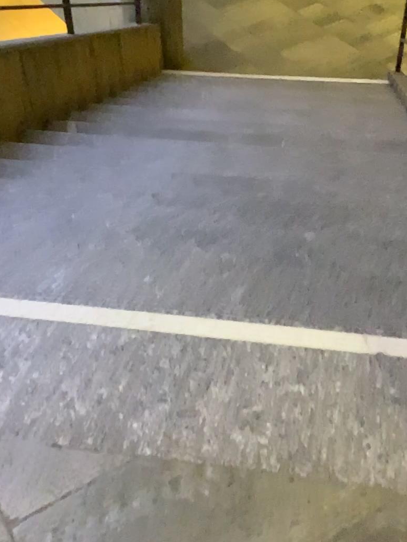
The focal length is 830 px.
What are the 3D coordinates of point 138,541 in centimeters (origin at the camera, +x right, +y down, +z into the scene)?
(-11, 44, 137)

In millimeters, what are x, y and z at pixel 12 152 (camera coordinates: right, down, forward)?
(-803, -496, 3448)

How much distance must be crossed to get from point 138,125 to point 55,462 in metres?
2.87

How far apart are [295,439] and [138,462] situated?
0.28 metres

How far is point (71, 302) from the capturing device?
1.93m

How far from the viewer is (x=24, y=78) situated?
3910 mm

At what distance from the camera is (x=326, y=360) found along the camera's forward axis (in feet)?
5.42

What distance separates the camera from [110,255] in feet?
7.31

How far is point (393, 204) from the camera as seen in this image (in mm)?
2831

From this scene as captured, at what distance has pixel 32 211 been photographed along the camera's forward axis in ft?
8.55

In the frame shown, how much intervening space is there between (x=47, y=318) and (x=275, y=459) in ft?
1.85

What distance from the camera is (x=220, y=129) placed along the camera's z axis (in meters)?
4.08

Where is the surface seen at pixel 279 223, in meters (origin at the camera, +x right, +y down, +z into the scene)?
(0.23, -0.14, 2.50)

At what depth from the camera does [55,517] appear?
4.60 feet

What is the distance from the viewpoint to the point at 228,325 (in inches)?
68.5
